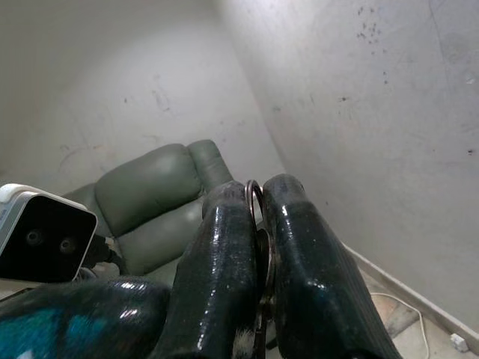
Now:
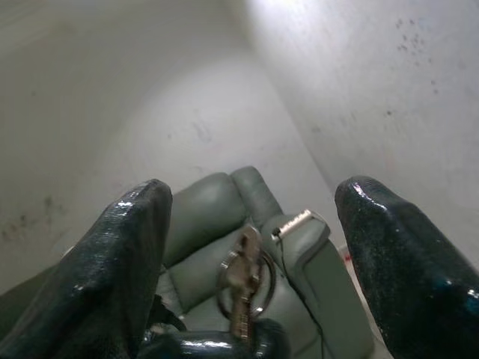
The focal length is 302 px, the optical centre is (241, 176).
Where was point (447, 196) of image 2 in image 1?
[386, 182]
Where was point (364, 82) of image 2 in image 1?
[324, 66]
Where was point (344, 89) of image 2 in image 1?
[305, 70]
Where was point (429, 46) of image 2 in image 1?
[385, 37]
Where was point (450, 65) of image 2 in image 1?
[400, 58]
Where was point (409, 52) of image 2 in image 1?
[367, 41]
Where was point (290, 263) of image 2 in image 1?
hidden
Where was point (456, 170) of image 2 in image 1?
[396, 158]
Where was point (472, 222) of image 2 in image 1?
[404, 207]
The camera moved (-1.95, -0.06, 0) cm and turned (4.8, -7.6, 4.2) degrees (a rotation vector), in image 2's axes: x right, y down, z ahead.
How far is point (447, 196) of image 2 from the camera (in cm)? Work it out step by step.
Same point in image 1: (386, 182)
Lens distortion: small
With the camera's turn undone = (386, 182) rotated by (-4.8, 7.6, -4.2) degrees = (441, 196)
Shift in x = 441 - 447 = -6 px, too small to triangulate
Depth by eye ≈ 85.2 cm
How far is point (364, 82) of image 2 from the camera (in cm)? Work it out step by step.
Same point in image 1: (324, 66)
Lens distortion: small
With the camera's turn undone = (324, 66) rotated by (-4.8, 7.6, -4.2) degrees = (358, 82)
Shift in x = 358 - 364 = -6 px, too small to triangulate
Depth by eye ≈ 95.3 cm
